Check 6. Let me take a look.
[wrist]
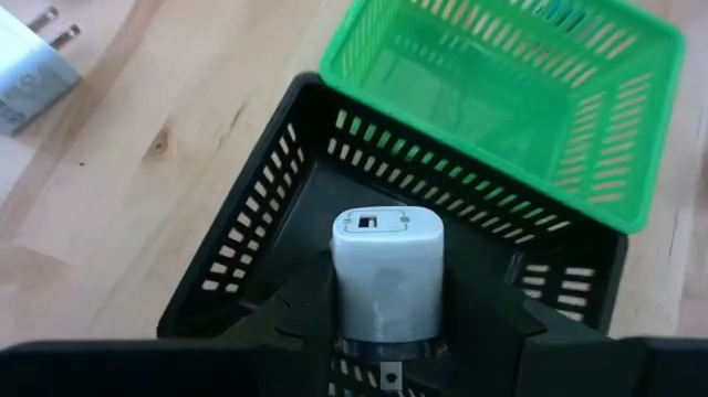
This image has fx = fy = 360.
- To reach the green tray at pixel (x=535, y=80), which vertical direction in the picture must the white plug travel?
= up
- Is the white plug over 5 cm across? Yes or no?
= no
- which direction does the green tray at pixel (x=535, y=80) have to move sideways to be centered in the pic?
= left
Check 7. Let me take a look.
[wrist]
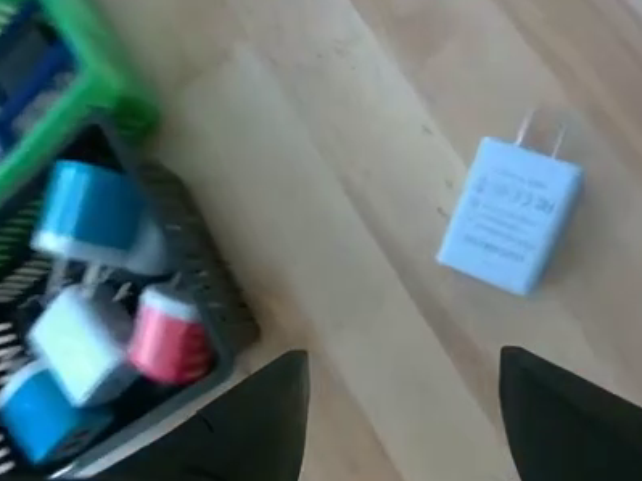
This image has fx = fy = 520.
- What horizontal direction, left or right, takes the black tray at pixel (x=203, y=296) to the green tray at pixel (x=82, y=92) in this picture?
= left
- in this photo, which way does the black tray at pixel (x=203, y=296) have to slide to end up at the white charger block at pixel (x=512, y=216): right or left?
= right
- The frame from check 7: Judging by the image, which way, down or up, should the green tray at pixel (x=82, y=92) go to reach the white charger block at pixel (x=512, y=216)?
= down
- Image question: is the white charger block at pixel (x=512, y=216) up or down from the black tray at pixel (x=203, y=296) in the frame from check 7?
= up
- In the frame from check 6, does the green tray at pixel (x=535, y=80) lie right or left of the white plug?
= right
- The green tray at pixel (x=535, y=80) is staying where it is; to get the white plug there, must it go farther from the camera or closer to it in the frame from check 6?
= farther
